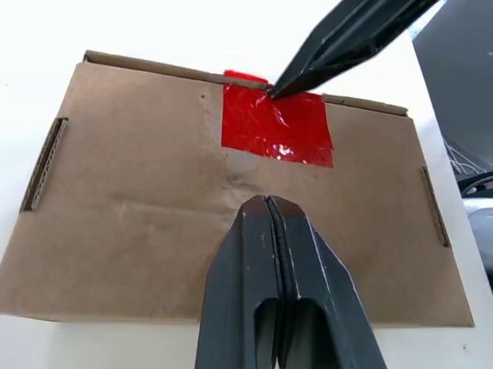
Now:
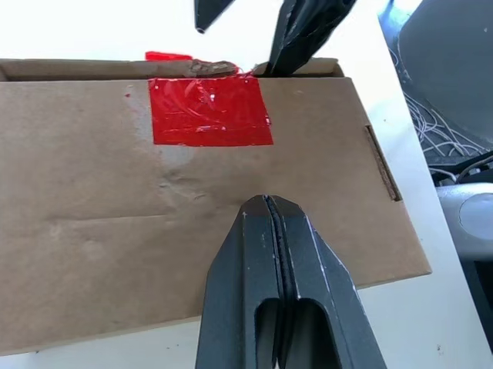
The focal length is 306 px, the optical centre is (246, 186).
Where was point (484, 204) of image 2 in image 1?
[485, 224]
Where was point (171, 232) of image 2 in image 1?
[219, 233]
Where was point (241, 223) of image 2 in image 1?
on the gripper
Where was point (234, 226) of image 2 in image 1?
on the gripper
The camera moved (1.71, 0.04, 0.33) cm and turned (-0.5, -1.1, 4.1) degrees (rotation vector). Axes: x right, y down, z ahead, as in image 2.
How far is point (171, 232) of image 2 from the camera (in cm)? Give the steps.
In image 1: (219, 233)
Lens distortion: small
Corrected for the turn = (219, 233) rotated by (0.5, 1.1, -4.1) degrees = (228, 232)
Disparity in x = 228 - 171 = 57 px
Pixels from centre = 228 - 246 = -18 px
Depth = (focal length · move right - pixels from centre · move ahead) / disparity = (306 · 1.71 - (-18) · 0.33) / 57 = (523.26 - (-5.94)) / 57 = 529.2 / 57 = 9.3 cm
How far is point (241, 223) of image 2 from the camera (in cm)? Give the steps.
In image 1: it moves with the camera, so can't triangulate
Estimated depth ≈ 7.8 cm
